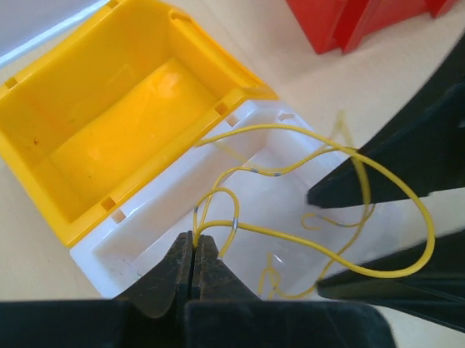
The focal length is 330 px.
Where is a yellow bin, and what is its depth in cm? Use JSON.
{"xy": [89, 122], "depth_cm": 28.4}
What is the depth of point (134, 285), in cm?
8.8
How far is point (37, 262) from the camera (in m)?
0.265
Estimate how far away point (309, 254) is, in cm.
25.1
